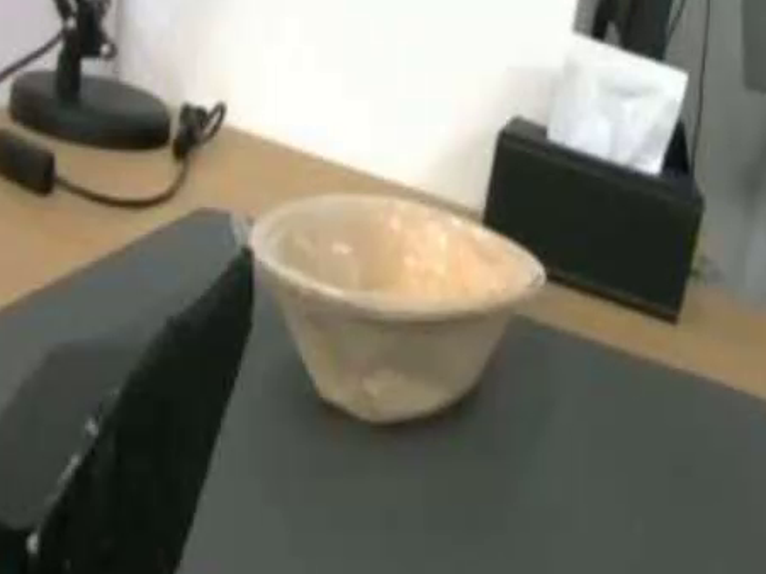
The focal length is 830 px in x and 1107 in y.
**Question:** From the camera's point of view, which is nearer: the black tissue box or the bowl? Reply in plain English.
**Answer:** The nearer one is the bowl.

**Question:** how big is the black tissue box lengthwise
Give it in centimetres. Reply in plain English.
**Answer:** Around 19.6 cm long.

